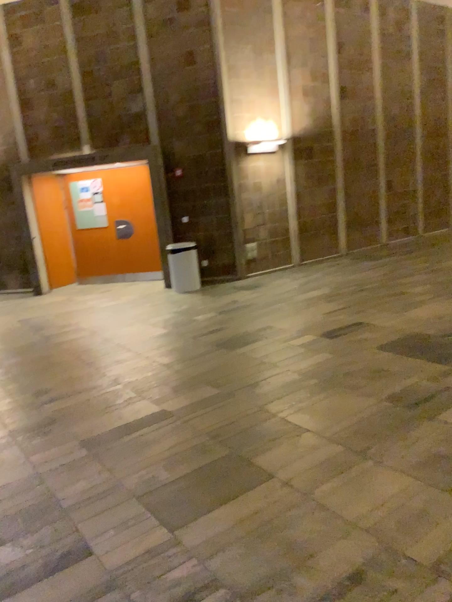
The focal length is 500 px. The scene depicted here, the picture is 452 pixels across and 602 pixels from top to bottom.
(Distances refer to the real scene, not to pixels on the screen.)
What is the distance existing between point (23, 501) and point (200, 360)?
80.2 inches

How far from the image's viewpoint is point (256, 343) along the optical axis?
4.56 meters

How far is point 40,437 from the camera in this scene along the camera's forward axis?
10.4 ft

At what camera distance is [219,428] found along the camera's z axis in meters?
3.04

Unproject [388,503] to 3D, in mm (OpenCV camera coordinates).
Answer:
(713, 912, 2182)

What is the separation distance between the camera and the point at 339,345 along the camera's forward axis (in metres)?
4.27

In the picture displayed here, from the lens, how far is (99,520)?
227cm

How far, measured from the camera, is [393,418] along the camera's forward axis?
292 centimetres

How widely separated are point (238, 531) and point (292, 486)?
0.39 meters

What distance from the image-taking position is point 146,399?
3594mm

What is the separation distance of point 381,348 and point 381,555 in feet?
7.79

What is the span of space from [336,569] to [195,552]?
0.56 metres

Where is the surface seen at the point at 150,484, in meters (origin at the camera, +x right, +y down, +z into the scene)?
(-0.37, 0.95, 2.50)

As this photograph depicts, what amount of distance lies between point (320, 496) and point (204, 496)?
538mm

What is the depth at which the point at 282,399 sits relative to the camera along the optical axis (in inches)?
132

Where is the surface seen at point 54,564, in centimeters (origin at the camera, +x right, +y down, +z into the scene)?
(-69, 110, 203)

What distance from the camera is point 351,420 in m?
2.96
